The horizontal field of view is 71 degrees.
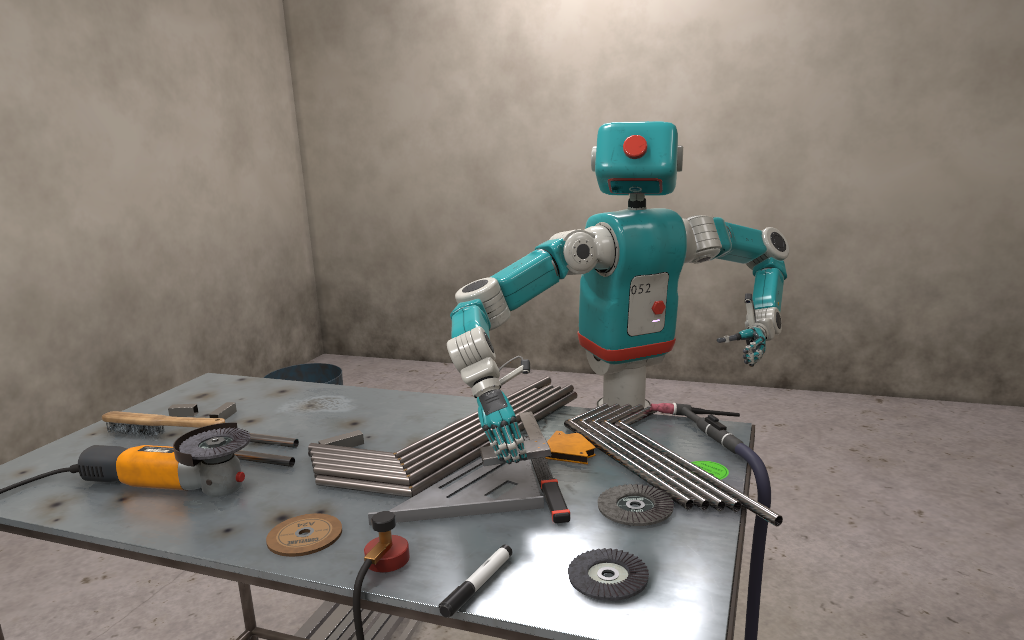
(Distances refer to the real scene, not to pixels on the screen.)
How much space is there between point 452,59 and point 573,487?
3.397m

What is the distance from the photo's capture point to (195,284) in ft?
12.275

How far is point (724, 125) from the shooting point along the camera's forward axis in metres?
3.606

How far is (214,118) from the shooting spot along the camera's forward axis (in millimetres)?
3809

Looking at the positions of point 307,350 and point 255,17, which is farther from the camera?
point 307,350

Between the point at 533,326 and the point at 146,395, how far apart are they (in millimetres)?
2059

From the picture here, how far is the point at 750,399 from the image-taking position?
146.21 inches

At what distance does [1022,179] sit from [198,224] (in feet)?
12.903

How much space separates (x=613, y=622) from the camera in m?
0.789

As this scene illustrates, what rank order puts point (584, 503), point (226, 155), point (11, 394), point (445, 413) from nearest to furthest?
point (584, 503) → point (445, 413) → point (11, 394) → point (226, 155)

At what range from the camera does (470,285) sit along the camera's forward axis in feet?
4.253

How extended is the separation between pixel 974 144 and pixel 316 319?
3.753m

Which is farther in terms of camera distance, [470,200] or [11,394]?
[470,200]

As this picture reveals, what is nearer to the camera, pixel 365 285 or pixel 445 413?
pixel 445 413

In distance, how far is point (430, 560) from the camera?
918mm

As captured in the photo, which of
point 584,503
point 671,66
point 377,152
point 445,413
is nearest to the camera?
point 584,503

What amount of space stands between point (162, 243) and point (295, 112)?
132.7 cm

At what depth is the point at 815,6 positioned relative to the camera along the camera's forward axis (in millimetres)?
3340

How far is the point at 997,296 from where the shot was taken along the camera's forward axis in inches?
133.34

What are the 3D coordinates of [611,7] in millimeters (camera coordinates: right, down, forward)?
(501, -1573, 3647)

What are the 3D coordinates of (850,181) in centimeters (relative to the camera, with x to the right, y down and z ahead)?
(162.4, -66.4, 347.6)

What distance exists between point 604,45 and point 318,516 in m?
3.250

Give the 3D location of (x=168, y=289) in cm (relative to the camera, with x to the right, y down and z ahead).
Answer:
(-169.6, -15.1, 357.8)
